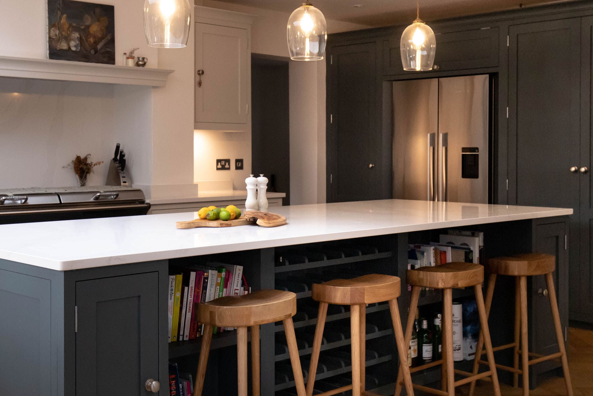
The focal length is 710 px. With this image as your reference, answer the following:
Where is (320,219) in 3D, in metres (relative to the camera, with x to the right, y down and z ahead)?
(0.11, 0.09, 3.23)

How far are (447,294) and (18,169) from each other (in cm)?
301

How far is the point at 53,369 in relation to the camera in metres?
1.99

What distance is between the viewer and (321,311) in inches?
108

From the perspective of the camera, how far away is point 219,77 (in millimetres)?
5350

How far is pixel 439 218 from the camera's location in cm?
331

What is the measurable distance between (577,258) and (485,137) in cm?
108

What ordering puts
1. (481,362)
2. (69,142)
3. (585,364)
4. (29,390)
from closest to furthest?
(29,390) → (481,362) → (585,364) → (69,142)

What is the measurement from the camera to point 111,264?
202 centimetres

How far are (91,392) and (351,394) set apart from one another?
1.41 metres

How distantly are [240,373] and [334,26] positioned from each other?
471 centimetres

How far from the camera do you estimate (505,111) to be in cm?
532

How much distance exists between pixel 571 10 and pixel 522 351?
2650mm

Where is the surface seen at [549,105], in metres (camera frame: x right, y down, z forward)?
(1.79, -0.66, 5.08)

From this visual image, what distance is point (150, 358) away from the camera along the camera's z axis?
2148 millimetres

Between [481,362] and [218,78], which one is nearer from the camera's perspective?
[481,362]

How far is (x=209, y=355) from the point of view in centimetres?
278

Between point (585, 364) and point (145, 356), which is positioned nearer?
point (145, 356)

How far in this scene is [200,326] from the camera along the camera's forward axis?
2.66 meters

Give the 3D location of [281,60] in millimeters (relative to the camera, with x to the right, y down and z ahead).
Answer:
(-137, -1213, 6218)

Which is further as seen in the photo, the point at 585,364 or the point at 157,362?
the point at 585,364

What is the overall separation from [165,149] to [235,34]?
113 cm

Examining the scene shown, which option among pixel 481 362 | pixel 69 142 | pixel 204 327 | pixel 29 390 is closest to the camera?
pixel 29 390
